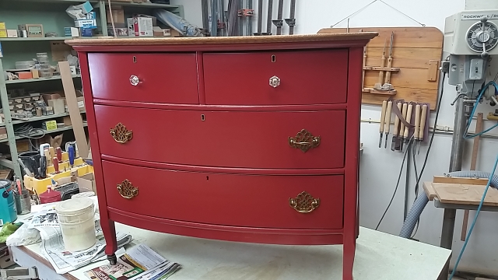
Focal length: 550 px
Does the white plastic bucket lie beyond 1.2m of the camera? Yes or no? yes
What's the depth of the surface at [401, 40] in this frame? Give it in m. Estimated at 2.71m.
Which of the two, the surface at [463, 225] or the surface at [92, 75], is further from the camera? The surface at [463, 225] is further.
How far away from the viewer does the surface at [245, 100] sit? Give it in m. Roughly 1.72m.
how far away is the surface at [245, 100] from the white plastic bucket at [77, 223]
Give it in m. About 0.80m apart.
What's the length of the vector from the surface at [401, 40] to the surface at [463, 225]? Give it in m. That's roughly 0.96m.
